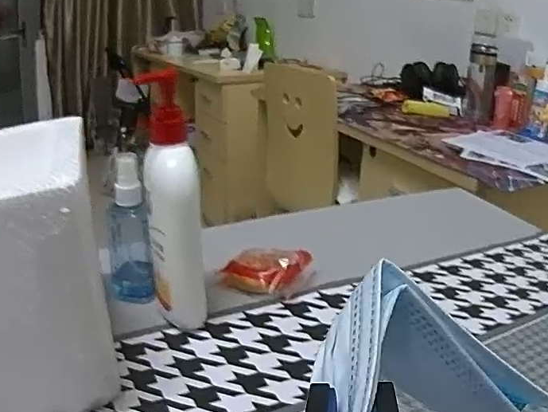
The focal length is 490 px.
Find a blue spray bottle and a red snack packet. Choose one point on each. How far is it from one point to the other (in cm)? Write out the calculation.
Blue spray bottle: at (129, 234), depth ~ 38.0 cm
Red snack packet: at (266, 270), depth ~ 42.7 cm
Difference in the image plane ~ 11.5 cm
Depth difference = 42.7 - 38.0 = 4.7 cm
Total distance = sqrt(difference in the image plane**2 + depth difference**2) = sqrt(11.5**2 + 4.7**2) = 12.4 cm
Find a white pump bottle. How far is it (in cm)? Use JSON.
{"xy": [175, 226], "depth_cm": 33.3}
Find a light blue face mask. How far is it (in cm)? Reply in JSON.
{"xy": [425, 346], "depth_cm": 14.4}
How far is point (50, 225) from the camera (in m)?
0.212
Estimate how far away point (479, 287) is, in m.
0.477
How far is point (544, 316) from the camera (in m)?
0.440
